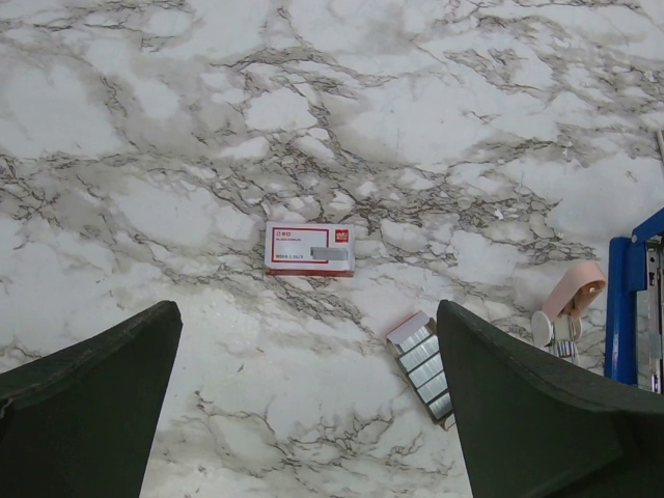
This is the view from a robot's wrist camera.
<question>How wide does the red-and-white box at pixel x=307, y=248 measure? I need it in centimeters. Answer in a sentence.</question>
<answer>The real-world width of the red-and-white box at pixel x=307, y=248 is close to 4 cm.</answer>
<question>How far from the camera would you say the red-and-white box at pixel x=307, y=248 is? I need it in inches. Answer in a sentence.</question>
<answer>The z-distance from the camera to the red-and-white box at pixel x=307, y=248 is 13 in.</answer>
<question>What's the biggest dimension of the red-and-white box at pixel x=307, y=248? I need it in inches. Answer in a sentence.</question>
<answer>The maximum extent of the red-and-white box at pixel x=307, y=248 is roughly 3 in.</answer>
